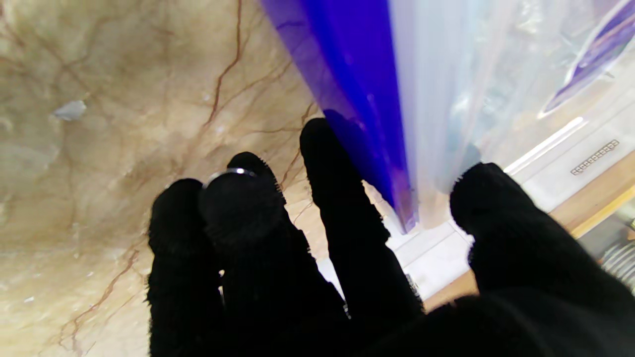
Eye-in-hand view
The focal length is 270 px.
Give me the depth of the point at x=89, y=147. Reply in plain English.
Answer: I'd estimate 99mm.
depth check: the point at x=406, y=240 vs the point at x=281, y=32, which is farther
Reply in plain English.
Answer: The point at x=406, y=240, by depth.
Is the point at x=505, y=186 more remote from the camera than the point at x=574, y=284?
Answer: Yes
